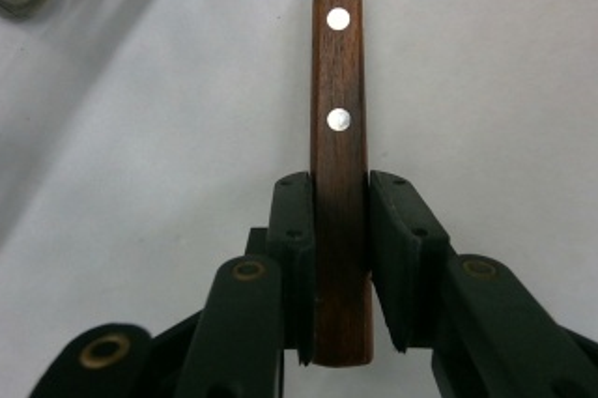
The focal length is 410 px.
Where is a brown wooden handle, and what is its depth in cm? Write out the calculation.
Location: (342, 312)
Endpoints: (313, 177), (367, 175)
Size in the image = √((367 − 313)² + (177 − 175)²) = 54 px
Physical size ≈ 1.2 cm
Depth = focal length × physical size ÷ size in the image = 410 × 1.2 ÷ 54 = 9.1 cm
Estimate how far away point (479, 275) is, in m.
0.07
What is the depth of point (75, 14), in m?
0.12
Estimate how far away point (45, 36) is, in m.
0.12
